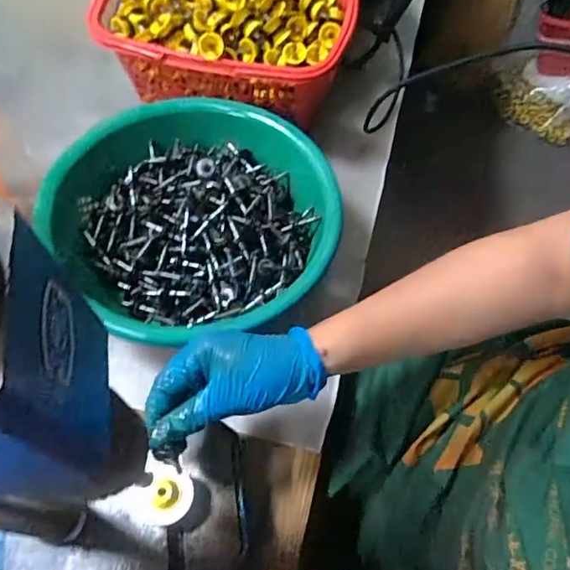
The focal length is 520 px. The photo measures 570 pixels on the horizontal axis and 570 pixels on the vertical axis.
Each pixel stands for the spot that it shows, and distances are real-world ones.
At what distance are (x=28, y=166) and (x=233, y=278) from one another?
268 millimetres

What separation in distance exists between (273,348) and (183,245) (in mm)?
189

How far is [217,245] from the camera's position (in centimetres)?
51.1

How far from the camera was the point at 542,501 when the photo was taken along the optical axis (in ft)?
1.067

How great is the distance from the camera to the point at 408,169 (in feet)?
5.164

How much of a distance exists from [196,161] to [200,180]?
0.084 ft

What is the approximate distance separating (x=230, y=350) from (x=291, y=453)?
0.154 m

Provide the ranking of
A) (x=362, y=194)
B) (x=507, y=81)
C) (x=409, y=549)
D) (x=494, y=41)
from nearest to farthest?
(x=409, y=549)
(x=362, y=194)
(x=507, y=81)
(x=494, y=41)

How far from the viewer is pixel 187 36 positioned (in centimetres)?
56.9

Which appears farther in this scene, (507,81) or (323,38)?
(507,81)

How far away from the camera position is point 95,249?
0.519 m

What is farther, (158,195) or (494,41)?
(494,41)

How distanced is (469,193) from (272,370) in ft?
4.541

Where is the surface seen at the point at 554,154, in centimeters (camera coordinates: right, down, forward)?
(76.5, -36.9, 145.6)

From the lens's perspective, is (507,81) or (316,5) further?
(507,81)

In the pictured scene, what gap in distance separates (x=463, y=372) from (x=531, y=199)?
4.237 feet

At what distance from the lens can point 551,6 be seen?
1284mm

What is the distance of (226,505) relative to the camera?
0.403 meters

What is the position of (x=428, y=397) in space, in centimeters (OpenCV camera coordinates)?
(13.5, 10.6, 47.4)

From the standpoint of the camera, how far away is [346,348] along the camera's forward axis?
0.365 m

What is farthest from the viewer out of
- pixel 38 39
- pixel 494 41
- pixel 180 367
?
pixel 494 41

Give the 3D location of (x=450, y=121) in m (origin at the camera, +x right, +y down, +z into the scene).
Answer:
(0.466, -0.458, 1.462)

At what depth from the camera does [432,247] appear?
5.555ft
